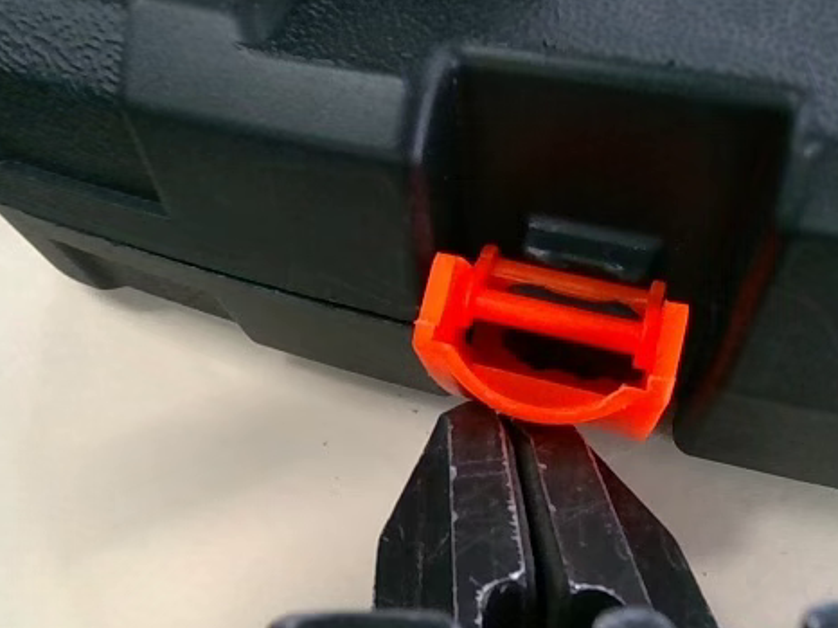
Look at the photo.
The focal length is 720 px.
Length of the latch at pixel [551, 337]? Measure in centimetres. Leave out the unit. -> 3
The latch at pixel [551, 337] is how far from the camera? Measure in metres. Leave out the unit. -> 0.08
